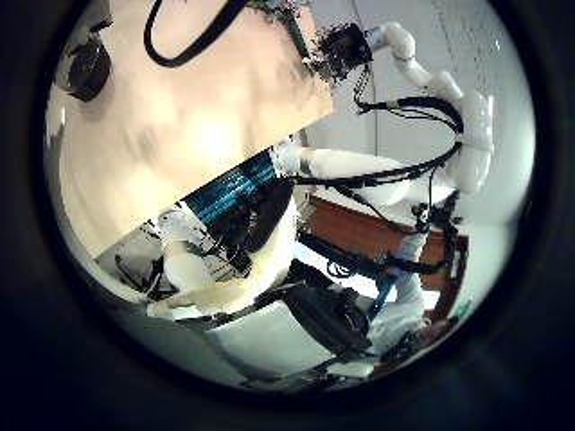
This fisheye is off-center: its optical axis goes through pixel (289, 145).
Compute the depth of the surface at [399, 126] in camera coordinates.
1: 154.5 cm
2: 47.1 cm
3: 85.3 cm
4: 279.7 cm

3

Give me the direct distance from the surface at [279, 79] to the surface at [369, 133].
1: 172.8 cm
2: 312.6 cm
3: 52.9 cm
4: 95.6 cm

4

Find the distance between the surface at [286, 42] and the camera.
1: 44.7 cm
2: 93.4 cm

1

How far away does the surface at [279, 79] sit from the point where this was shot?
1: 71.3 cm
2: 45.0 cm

2

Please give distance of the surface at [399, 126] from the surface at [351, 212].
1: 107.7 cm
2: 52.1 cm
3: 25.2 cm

1

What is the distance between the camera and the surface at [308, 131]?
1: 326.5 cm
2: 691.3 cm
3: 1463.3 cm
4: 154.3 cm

4

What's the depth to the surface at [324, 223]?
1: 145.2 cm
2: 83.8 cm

1

